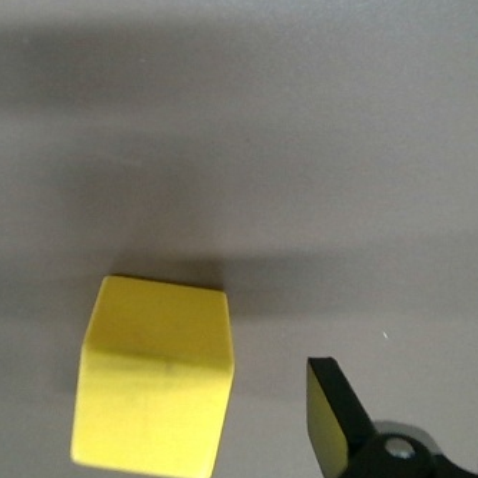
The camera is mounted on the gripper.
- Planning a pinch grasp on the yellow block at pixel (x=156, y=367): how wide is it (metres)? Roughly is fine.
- About 0.05 metres.
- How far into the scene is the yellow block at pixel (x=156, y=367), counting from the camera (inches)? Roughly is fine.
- About 7 inches.
